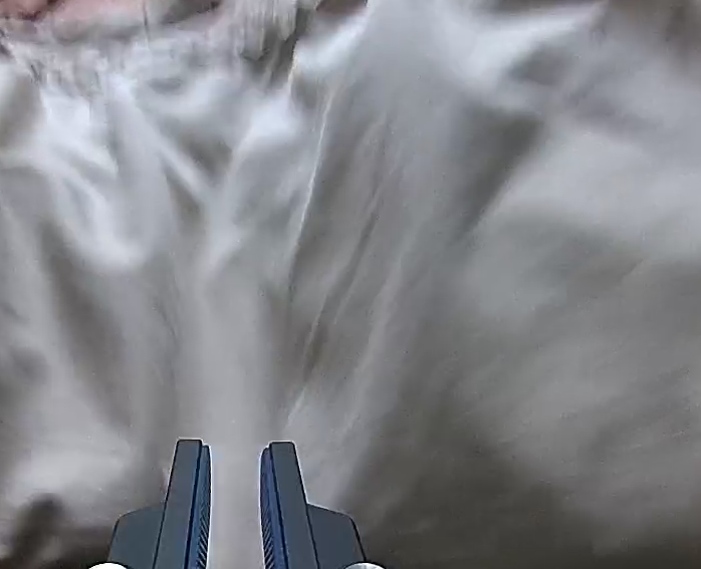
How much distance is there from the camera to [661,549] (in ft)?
0.37

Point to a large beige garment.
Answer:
(340, 228)

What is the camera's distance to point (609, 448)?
119mm

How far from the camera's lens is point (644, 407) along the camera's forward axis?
0.12m

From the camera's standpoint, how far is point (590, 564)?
120 millimetres

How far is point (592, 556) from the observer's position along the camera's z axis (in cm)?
12.0
